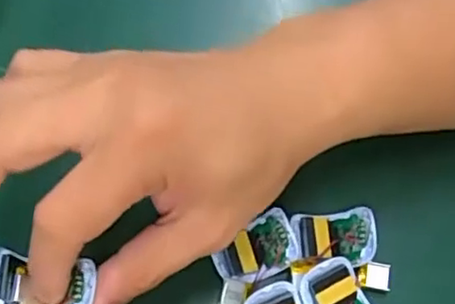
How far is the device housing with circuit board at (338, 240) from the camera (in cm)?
33.1
